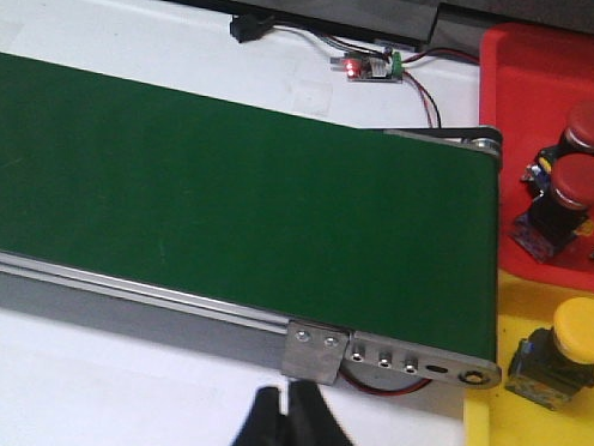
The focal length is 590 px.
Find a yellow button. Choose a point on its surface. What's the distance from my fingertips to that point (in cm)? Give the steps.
Where the fingertips would meet: at (296, 431), depth ≈ 11.7 cm
Yellow button: at (589, 331), depth ≈ 30.8 cm
Ahead = object depth - fingertip depth = 30.8 - 11.7 = 19.1 cm
Right of the fingertips ≈ 15.7 cm
Down from the fingertips ≈ 0.0 cm
Straight-line distance = sqrt(ahead^2 + right^2 + down^2) = sqrt(19.1^2 + 15.7^2 + 0.0^2) = 24.7 cm
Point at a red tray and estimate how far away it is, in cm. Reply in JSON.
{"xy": [539, 70], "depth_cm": 52.1}
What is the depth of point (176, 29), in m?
0.541
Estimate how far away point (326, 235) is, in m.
0.340
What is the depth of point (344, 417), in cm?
35.6
